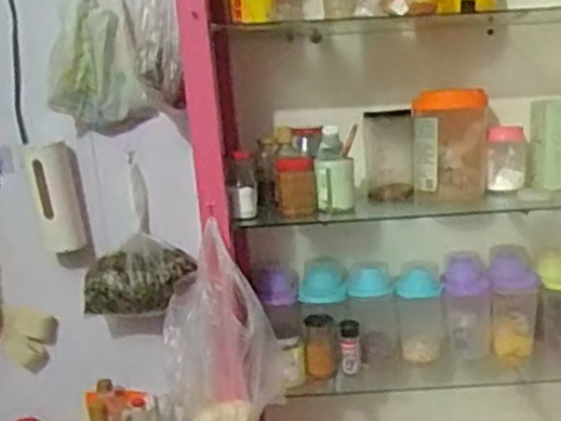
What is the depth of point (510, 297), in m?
1.470
